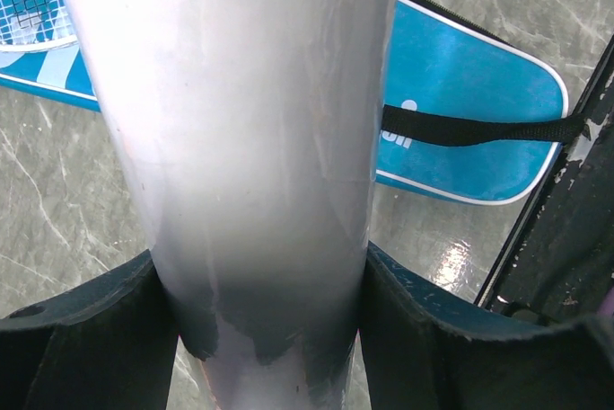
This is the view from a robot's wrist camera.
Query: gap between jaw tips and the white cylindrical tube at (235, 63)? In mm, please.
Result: 98 mm
